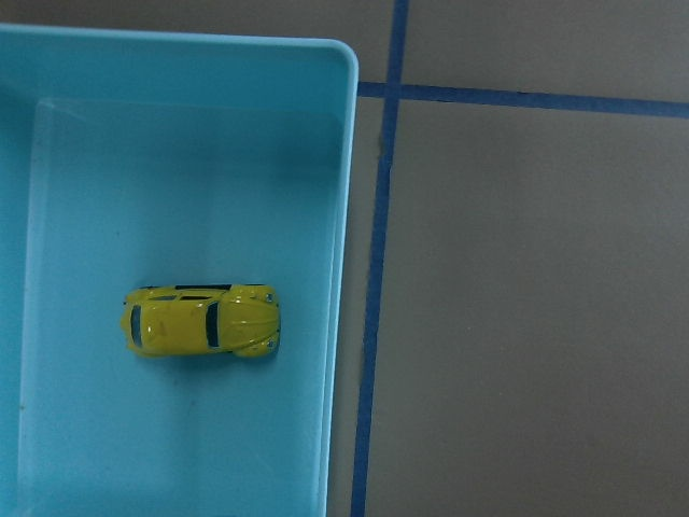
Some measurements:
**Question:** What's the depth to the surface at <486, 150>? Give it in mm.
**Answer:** roughly 350 millimeters

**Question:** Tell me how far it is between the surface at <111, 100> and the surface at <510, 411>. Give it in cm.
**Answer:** roughly 36.1 centimeters

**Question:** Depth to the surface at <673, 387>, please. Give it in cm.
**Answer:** roughly 35.0 centimeters

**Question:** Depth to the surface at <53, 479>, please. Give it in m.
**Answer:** roughly 0.363 meters

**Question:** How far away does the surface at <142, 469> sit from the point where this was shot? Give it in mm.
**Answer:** roughly 362 millimeters

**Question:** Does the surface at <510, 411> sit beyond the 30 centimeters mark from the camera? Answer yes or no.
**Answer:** yes

